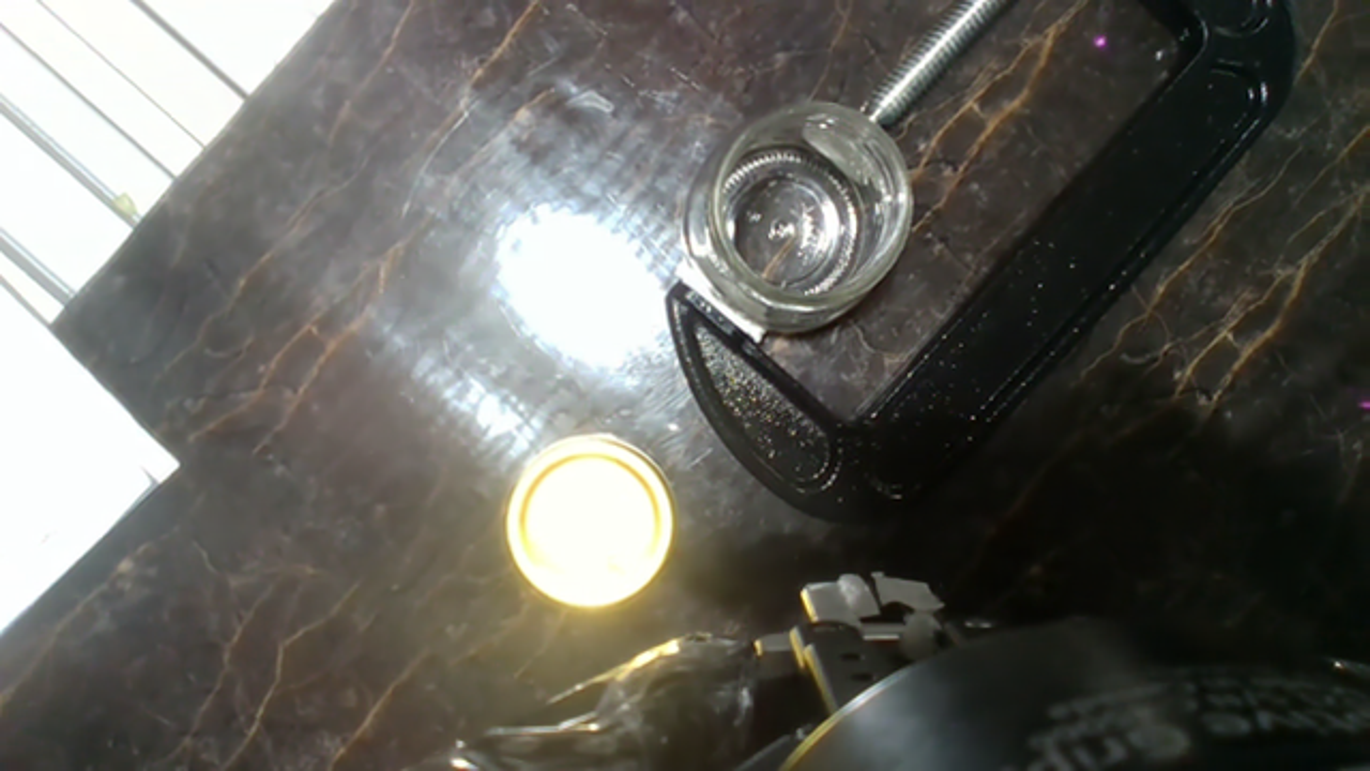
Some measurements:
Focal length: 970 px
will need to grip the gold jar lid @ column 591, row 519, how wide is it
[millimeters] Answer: 70 millimetres
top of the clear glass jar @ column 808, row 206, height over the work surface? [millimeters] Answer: 112 millimetres
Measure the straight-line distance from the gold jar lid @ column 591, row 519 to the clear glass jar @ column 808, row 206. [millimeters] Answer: 161 millimetres
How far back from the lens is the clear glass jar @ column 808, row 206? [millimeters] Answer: 406 millimetres
